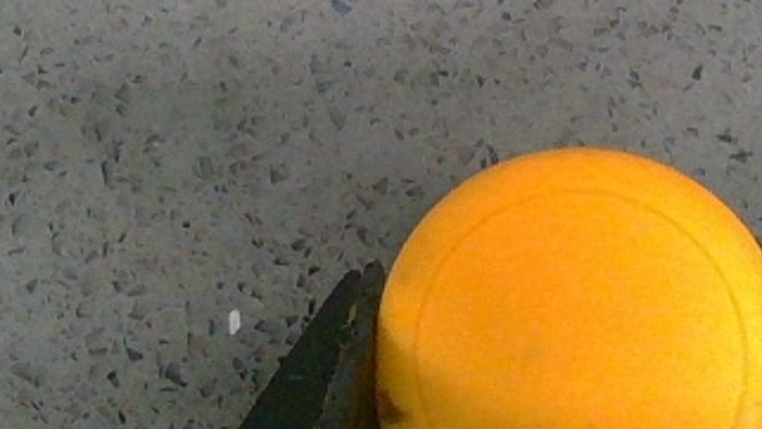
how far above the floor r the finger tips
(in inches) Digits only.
2.2
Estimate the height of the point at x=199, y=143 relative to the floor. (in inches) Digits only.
0.0
